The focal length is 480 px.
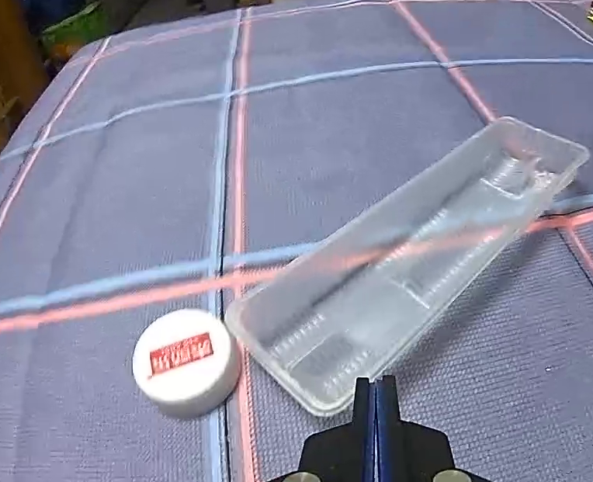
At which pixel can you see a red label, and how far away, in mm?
(188, 358), 159 mm

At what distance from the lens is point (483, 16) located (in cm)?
38.3

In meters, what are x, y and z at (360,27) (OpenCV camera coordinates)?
(0.049, -0.184, 0.379)

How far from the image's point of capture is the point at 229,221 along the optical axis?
222 mm

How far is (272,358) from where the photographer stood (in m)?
0.163

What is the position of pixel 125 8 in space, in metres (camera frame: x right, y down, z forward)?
(-1.275, -1.650, 2.975)

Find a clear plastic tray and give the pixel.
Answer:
[410,263]

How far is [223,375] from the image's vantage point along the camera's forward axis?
15.4 cm

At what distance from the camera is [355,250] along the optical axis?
19.2cm

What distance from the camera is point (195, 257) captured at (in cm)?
20.9

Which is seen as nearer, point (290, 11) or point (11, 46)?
point (290, 11)

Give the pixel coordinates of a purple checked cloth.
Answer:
[140,178]

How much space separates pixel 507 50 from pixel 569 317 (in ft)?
0.832

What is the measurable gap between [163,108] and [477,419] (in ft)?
0.916

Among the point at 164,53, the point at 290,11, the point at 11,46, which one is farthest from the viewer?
the point at 11,46

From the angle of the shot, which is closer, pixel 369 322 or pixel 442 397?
pixel 442 397

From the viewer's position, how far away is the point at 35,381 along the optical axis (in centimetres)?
17.4

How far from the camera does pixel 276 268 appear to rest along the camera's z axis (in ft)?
0.647

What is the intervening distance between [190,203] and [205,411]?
0.114 meters

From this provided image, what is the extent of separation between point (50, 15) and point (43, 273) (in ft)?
8.273
